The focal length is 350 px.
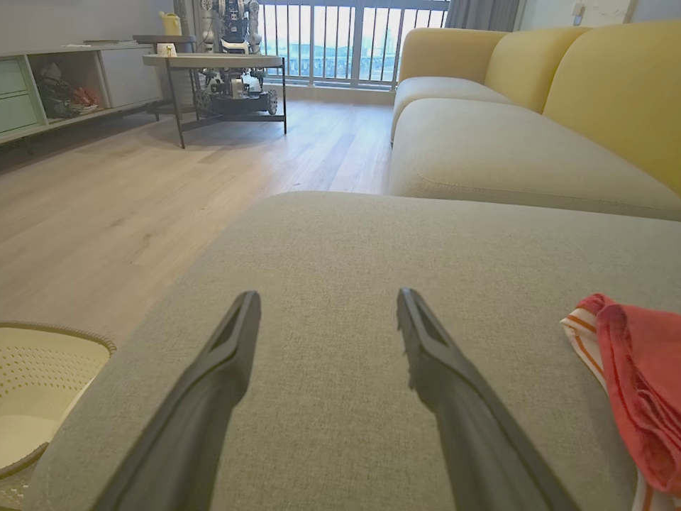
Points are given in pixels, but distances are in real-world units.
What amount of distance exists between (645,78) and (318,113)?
236.8 cm

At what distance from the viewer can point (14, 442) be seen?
0.50 m

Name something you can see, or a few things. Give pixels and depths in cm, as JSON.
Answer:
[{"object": "yellow backrest", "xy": [674, 106], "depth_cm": 77.7}]

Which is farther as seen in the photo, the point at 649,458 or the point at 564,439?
the point at 564,439

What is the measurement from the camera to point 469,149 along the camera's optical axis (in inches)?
31.10

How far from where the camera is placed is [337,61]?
358.8cm

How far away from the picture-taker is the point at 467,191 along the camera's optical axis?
2.259 feet

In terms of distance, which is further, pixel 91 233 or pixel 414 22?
pixel 414 22

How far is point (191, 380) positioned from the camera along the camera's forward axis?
0.07 meters

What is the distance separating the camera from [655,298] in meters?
0.30

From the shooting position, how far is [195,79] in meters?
2.40

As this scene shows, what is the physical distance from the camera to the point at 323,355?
250mm

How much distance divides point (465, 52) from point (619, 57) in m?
1.62

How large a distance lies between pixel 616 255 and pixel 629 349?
194 millimetres

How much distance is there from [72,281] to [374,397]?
40.43 inches

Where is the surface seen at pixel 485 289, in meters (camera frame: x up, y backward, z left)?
(-0.029, -0.309, -0.126)

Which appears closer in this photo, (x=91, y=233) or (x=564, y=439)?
(x=564, y=439)

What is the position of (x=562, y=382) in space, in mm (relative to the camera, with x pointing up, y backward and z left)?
(-83, -233, -146)
